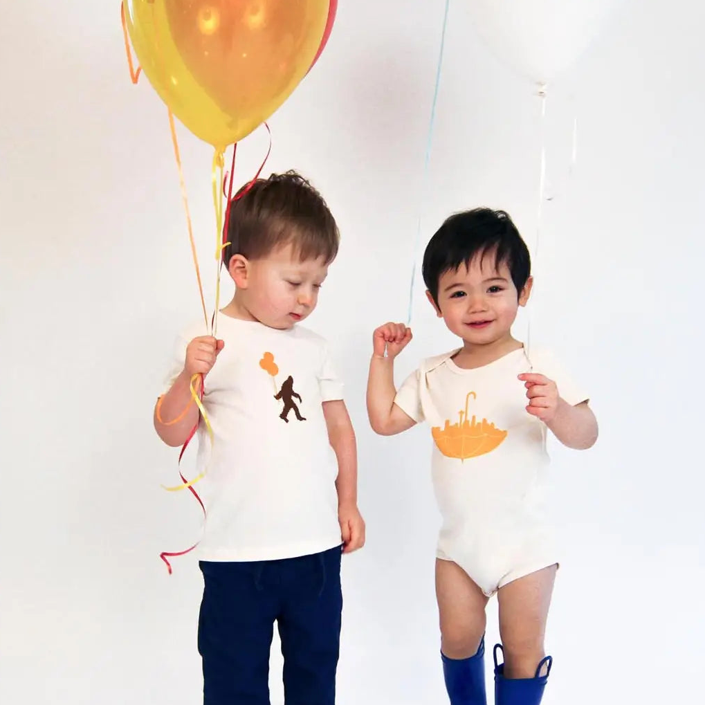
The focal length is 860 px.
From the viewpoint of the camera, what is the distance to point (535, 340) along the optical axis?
72.5 inches

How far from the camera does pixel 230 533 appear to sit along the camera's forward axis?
4.15ft

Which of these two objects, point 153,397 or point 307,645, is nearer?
point 307,645

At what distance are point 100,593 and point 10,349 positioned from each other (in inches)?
20.9

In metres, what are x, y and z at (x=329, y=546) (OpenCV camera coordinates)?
(-0.03, 0.30, 1.31)

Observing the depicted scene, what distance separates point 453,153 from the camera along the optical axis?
1.84m

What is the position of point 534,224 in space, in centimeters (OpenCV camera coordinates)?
(39, -27, 184)

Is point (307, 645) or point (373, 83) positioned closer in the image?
point (307, 645)

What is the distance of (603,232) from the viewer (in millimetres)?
1838

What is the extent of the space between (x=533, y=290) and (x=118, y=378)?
35.0 inches

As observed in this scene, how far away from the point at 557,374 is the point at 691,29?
957 mm

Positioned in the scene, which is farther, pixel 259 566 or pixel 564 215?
pixel 564 215

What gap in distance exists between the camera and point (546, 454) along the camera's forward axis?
4.60 feet

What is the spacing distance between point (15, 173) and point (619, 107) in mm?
1268

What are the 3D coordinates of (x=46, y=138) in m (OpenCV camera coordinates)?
(-0.62, -0.43, 1.74)

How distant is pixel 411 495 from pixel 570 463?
1.15 feet

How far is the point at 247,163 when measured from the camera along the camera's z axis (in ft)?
5.86

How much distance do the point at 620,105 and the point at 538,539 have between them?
1.01 m

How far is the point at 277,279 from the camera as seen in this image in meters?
1.31

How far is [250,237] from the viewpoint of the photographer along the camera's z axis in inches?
52.0

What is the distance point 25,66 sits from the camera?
1.73 m
